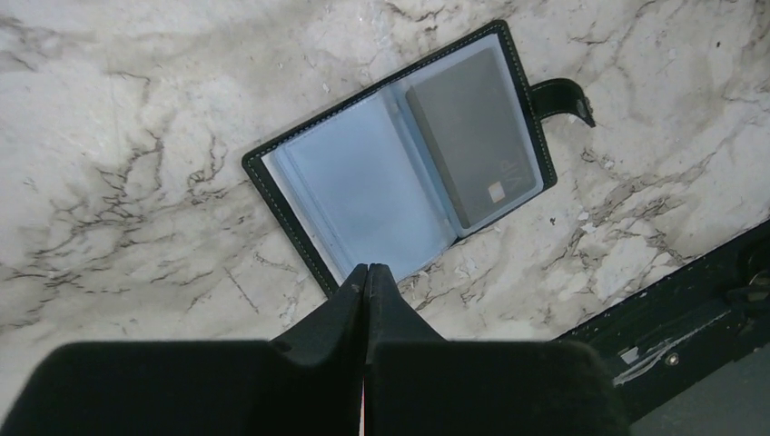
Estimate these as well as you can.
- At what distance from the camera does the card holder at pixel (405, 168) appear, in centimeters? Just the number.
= 21.4
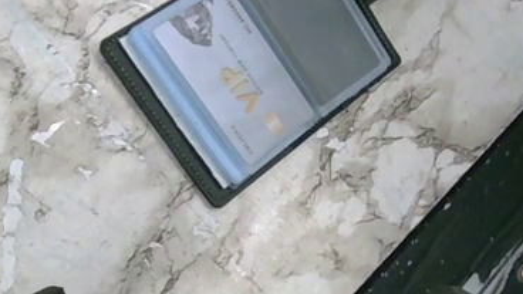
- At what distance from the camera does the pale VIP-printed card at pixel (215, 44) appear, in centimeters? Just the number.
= 32.6
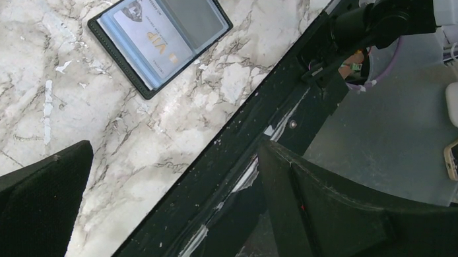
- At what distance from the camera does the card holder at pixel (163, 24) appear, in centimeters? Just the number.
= 32.5
